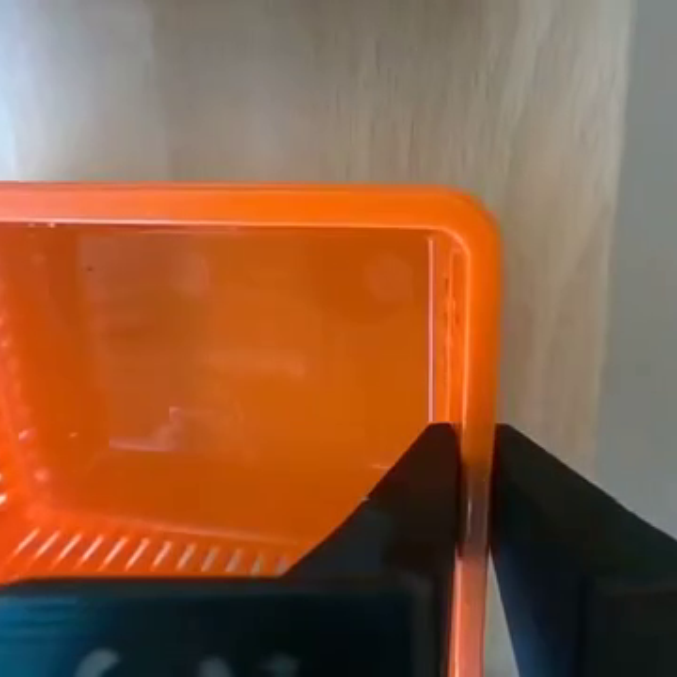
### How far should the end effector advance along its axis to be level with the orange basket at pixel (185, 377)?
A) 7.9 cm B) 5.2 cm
A

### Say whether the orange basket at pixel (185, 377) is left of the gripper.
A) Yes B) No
A

